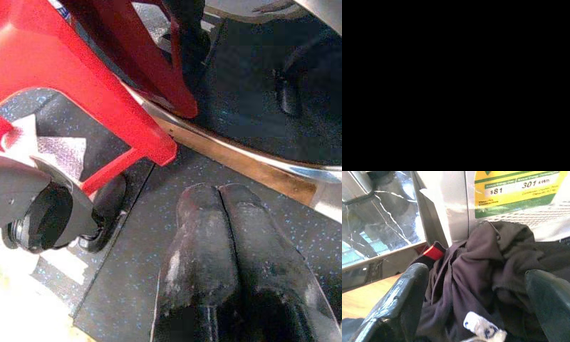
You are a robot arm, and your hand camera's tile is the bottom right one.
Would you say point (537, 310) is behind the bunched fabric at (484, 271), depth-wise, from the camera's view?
No
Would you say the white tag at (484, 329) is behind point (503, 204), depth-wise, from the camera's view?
No
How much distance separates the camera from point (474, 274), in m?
Approximately 0.137 m
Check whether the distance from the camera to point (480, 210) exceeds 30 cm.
No
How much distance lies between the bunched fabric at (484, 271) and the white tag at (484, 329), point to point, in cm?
Approximately 5.1 cm
